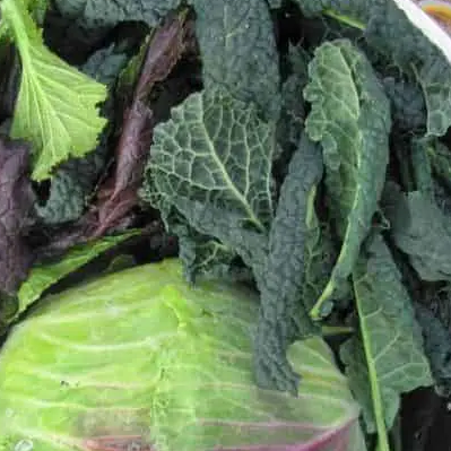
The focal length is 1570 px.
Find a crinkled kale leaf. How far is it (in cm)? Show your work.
Pixel: (348, 150)
Edges: (328, 313), (348, 42)
Span in pixels = sqrt((348 - 328)^2 + (313 - 42)^2) = 272 px
Actual span ≈ 11.4 cm
Depth = focal length * actual span / span in pixels = 1570 * 11.4 / 272 = 65.8 cm
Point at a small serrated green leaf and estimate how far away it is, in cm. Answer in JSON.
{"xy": [49, 95], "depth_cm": 67.4}
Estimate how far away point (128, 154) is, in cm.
68.4
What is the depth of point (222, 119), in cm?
66.2
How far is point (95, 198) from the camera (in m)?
0.702
